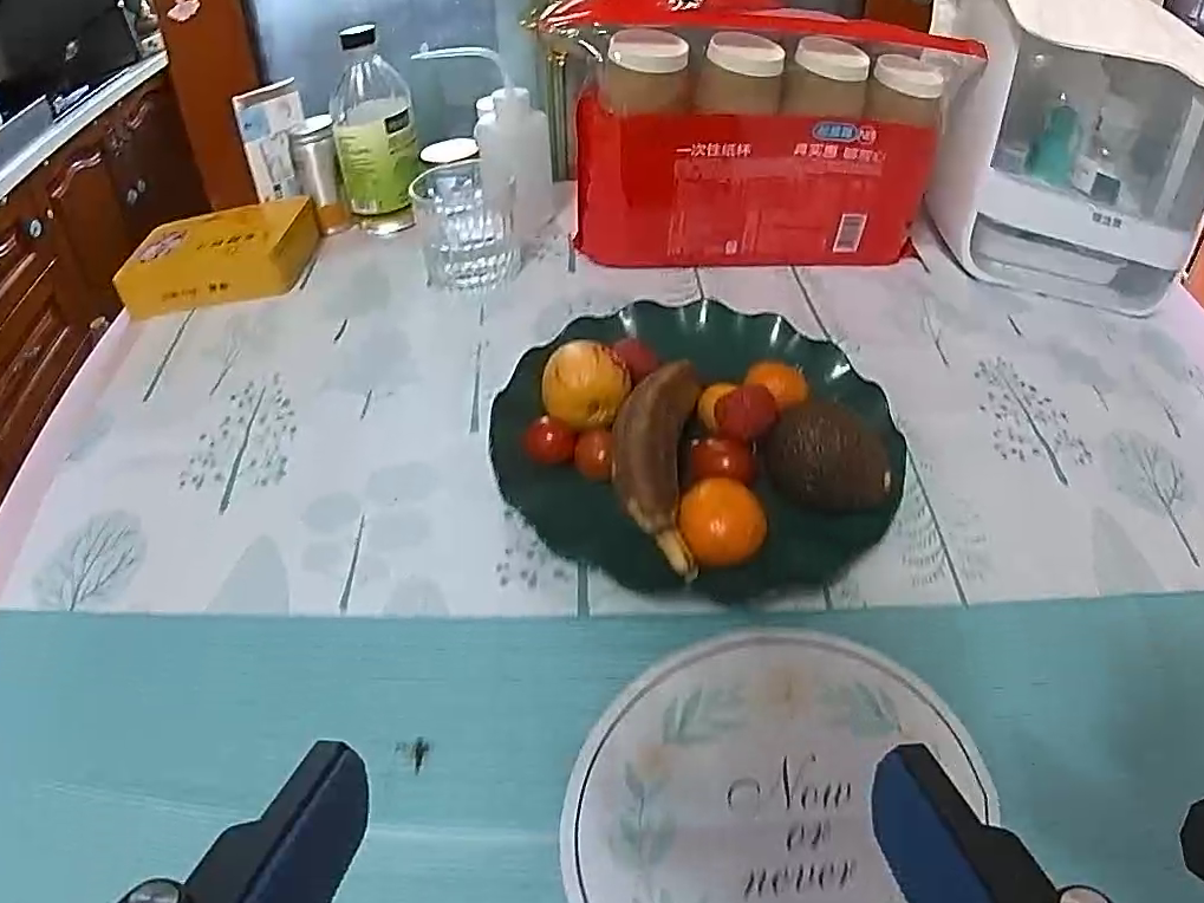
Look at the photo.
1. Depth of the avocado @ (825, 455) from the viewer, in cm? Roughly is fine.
I'd estimate 36 centimeters.
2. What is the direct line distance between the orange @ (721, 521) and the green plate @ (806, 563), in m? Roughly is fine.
About 0.05 meters apart.
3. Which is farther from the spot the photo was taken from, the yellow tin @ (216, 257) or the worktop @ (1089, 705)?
The yellow tin, I'd say.
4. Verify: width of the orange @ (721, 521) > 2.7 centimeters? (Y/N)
Y
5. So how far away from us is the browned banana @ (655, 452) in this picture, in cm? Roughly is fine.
Its depth is about 36 centimeters.
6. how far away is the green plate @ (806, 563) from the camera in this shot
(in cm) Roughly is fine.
36 centimeters or so.
